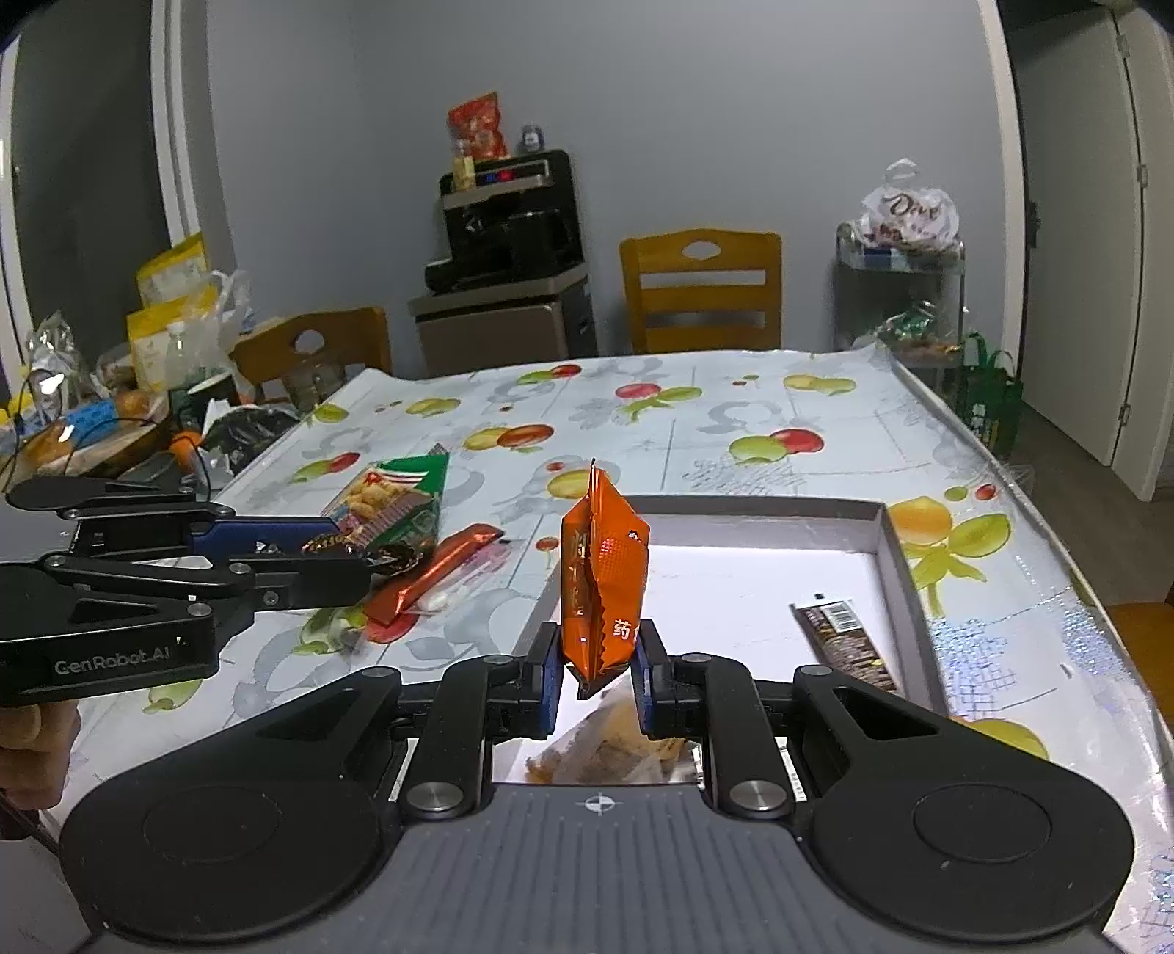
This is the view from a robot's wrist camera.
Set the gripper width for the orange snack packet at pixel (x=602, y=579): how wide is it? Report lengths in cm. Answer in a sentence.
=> The breadth of the orange snack packet at pixel (x=602, y=579) is about 1.9 cm.
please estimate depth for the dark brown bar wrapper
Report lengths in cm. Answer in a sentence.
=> The dark brown bar wrapper sits 25.0 cm from the camera.
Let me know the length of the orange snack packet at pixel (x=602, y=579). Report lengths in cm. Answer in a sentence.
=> Taking its longest dimension, the orange snack packet at pixel (x=602, y=579) measures about 5.0 cm.
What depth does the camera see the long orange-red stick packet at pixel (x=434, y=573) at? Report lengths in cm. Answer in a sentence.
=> The depth of the long orange-red stick packet at pixel (x=434, y=573) is 37.1 cm.
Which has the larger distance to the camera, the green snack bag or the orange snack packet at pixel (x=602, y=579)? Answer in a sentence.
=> Comparing how far the green snack bag and the orange snack packet at pixel (x=602, y=579) are from the camera, the farther is the green snack bag.
